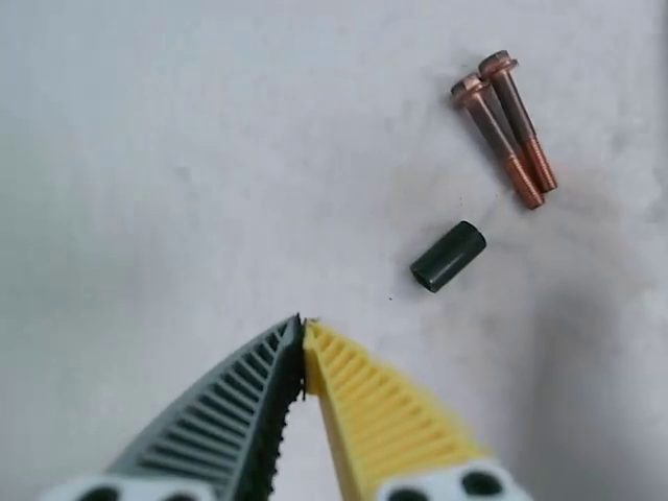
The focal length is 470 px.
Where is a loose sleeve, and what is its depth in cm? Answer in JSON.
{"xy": [450, 255], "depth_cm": 22.2}
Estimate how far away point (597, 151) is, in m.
0.238
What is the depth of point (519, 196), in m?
0.236
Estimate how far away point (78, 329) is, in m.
0.235
